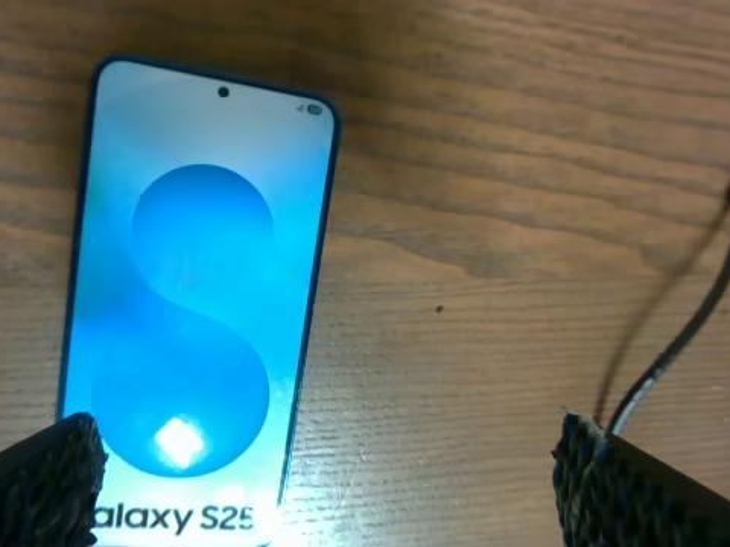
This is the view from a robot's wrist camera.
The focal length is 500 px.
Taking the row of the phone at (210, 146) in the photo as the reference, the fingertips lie below it.
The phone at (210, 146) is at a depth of 14.9 cm.
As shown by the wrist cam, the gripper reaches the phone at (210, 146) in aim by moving up.
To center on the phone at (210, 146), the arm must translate left.
